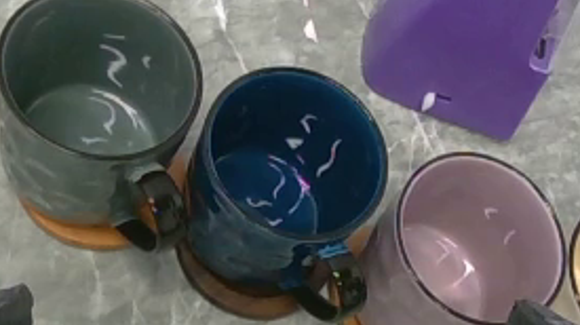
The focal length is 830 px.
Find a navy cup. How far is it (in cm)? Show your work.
Location: (290, 153)
Opposite edges: (268, 288), (306, 70)
Size in the image = √((306 - 268)² + (288 - 70)²) = 221 px
Real size ≈ 11.2 cm
Distance = focal length · real size / size in the image = 830 · 11.2 / 221 = 42.1 cm
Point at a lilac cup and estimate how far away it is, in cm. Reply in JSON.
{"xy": [467, 243], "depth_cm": 45.4}
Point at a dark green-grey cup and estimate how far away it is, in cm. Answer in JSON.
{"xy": [98, 68], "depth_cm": 41.8}
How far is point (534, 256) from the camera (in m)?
0.414
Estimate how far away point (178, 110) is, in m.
0.393
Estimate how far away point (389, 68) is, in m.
0.511
